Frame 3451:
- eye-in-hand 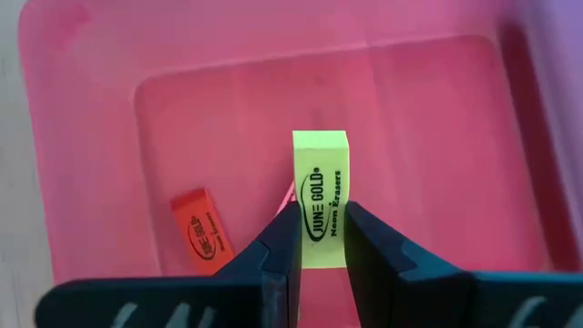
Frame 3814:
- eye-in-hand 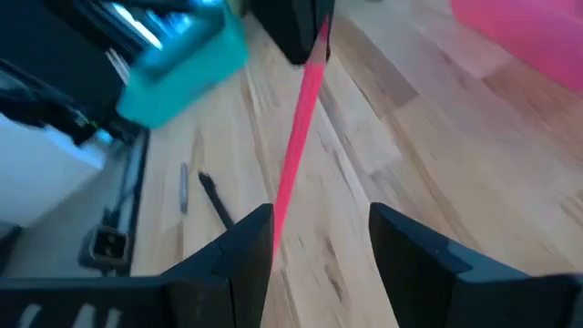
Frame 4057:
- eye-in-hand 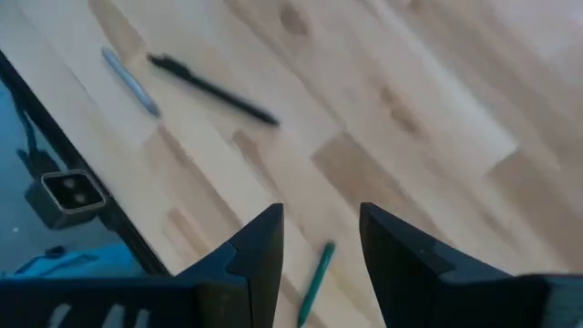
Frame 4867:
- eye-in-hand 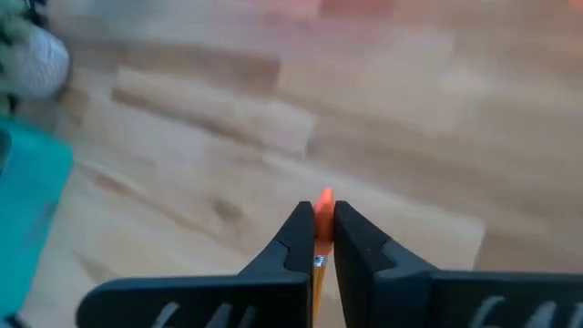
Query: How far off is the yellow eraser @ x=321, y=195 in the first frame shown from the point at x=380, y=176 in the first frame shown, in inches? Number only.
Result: 4
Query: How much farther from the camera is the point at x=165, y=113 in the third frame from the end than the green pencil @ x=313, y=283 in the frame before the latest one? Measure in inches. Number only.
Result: 11
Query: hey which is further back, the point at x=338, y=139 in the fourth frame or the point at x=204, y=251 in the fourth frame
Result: point at x=204, y=251 in the fourth frame
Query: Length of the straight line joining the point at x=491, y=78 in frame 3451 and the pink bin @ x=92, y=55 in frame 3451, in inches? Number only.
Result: 10
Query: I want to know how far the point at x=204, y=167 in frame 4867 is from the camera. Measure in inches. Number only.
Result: 12
